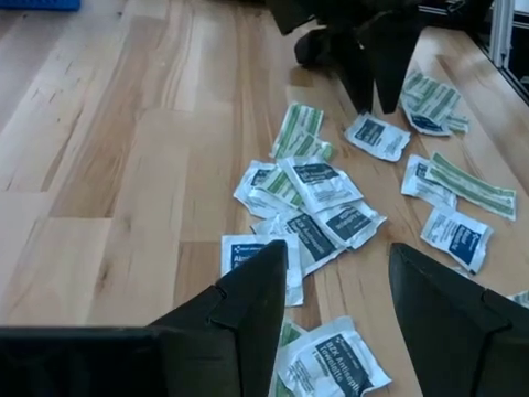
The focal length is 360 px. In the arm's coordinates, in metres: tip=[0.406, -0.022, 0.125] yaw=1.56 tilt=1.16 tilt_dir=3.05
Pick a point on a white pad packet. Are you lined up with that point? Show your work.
White pad packet: pixel (326, 363)
Going straight down, the gripper lands at: (293, 388)
Error right in the picture ≈ 0.019 m
Error up in the picture ≈ 0.015 m
Picture right, in the arm's axes = (cos(yaw), sin(yaw)) = (cos(1.56), sin(1.56)) = (0.011, 1.000)
Picture up, in the arm's axes = (-sin(yaw), cos(yaw)) = (-1.000, 0.011)
Move = error right × picture right + error up × picture up = 0.019 × (0.011, 1.000) + 0.015 × (-1.000, 0.011) = (-0.015, 0.019) m
Goal = tip + move = (0.406, -0.022) + (-0.015, 0.019) = (0.391, -0.003) m
Length of the move = √((-0.015)² + 0.019²) = 0.024 m
Lined up (within 0.02 m)? 0.024 ≥ 0.02, so no
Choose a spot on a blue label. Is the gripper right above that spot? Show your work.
Blue label: pixel (466, 238)
Going straight down, the gripper lands at: (293, 388)
Error right in the picture ≈ 0.135 m
Error up in the picture ≈ 0.117 m
Picture right, in the arm's axes = (cos(yaw), sin(yaw)) = (cos(1.56), sin(1.56)) = (0.011, 1.000)
Picture up, in the arm's axes = (-sin(yaw), cos(yaw)) = (-1.000, 0.011)
Move = error right × picture right + error up × picture up = 0.135 × (0.011, 1.000) + 0.117 × (-1.000, 0.011) = (-0.116, 0.136) m
Goal = tip + move = (0.406, -0.022) + (-0.116, 0.136) = (0.290, 0.114) m
Length of the move = √((-0.116)² + 0.136²) = 0.179 m
Lined up (within 0.02 m)? 0.179 ≥ 0.02, so no
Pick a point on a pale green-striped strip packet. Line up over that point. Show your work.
Pale green-striped strip packet: pixel (488, 196)
Going straight down, the gripper lands at: (293, 388)
Error right in the picture ≈ 0.172 m
Error up in the picture ≈ 0.169 m
Picture right, in the arm's axes = (cos(yaw), sin(yaw)) = (cos(1.56), sin(1.56)) = (0.011, 1.000)
Picture up, in the arm's axes = (-sin(yaw), cos(yaw)) = (-1.000, 0.011)
Move = error right × picture right + error up × picture up = 0.172 × (0.011, 1.000) + 0.169 × (-1.000, 0.011) = (-0.167, 0.174) m
Goal = tip + move = (0.406, -0.022) + (-0.167, 0.174) = (0.239, 0.152) m
Length of the move = √((-0.167)² + 0.174²) = 0.241 m
Lined up already (within 0.02 m)? 0.241 ≥ 0.02, so no
